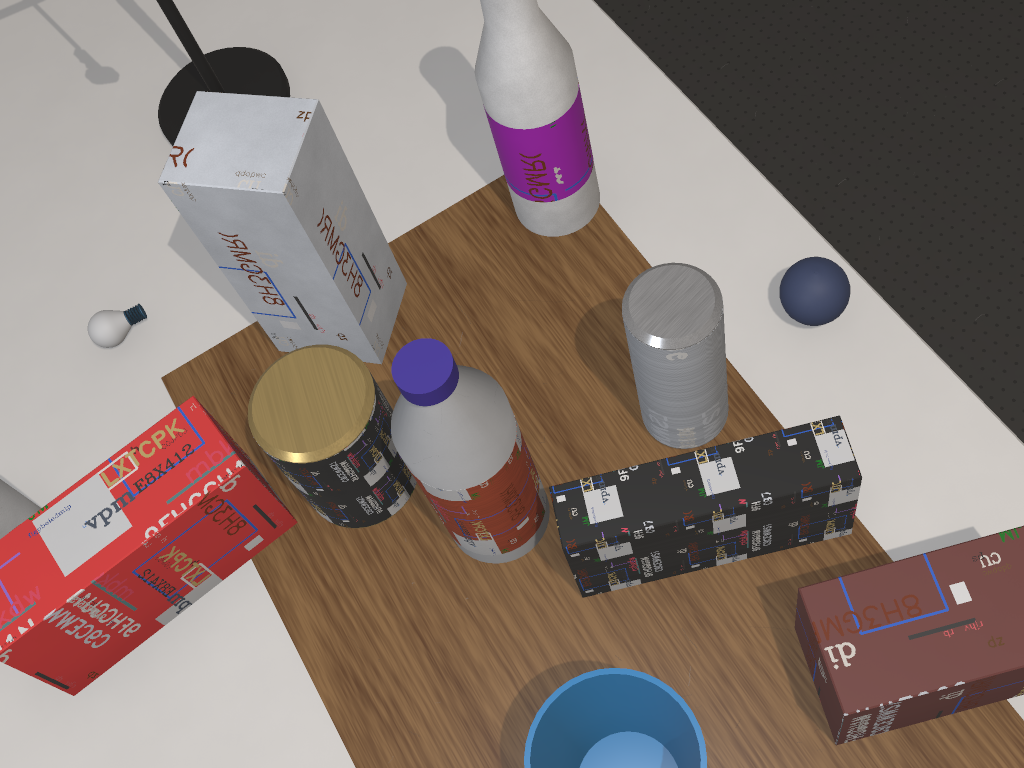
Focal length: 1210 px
What distance is the box at <131, 548> from the camera at, in mm?
About 673 millimeters from the camera.

Taking 1200 millimeters as the threshold, is the can at <678, 353> beyond it from the camera? Answer yes or no.
no

Does the camera see the surface at <603, 464> from a shorter distance than the surface at <893, 611>? Answer yes or no.
no

Could you estimate how far the surface at <549, 721> is from the camera, in mm?
Around 611 millimeters.

Tell me how far it is between the can at <678, 353> and the box at <131, 548>. Measure in mm.
Approximately 320 millimeters.

